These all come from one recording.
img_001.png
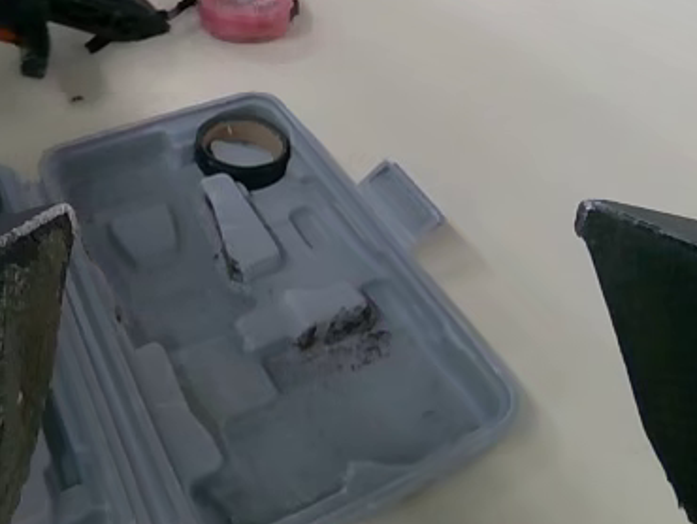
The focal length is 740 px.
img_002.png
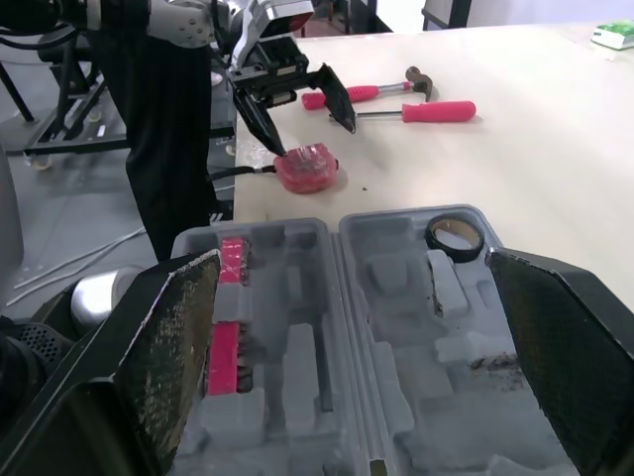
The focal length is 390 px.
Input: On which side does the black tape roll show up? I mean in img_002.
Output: Right.
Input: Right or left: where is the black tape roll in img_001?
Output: Left.
